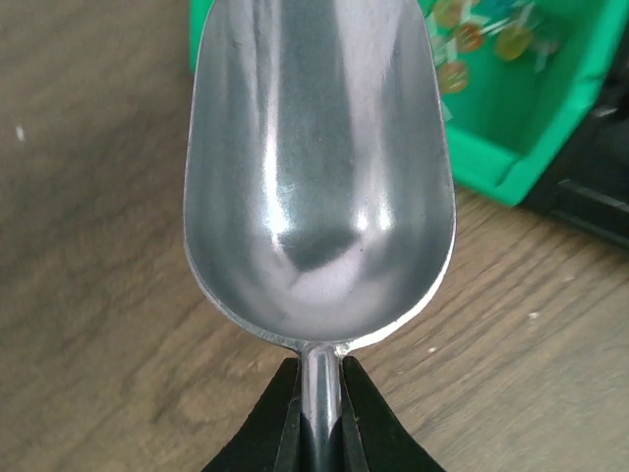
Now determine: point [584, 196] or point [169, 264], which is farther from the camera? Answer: point [169, 264]
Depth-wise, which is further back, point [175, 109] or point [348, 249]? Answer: point [175, 109]
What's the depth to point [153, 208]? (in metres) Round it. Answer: 0.29
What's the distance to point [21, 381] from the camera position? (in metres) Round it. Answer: 0.26
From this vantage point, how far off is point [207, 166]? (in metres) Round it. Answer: 0.11
